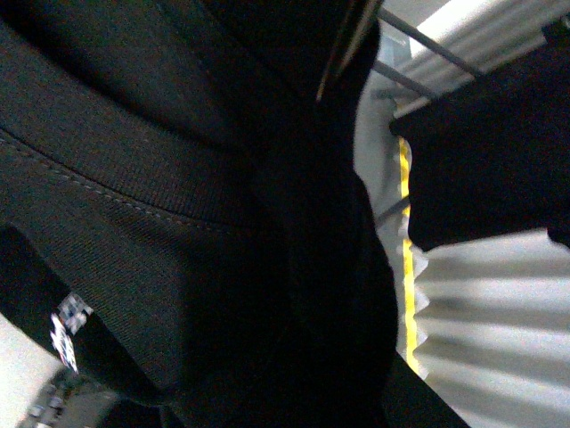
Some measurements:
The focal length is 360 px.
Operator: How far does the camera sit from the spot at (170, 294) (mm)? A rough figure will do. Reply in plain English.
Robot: Seen from the camera, the spot at (170, 294) lies at a depth of 83 millimeters.
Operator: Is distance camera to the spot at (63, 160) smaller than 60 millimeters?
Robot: no
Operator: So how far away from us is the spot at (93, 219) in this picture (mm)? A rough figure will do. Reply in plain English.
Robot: Seen from the camera, the spot at (93, 219) lies at a depth of 83 millimeters.
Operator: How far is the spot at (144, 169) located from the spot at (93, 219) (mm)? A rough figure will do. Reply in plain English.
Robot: Measured in 3D, the distance from the spot at (144, 169) to the spot at (93, 219) is 18 millimeters.
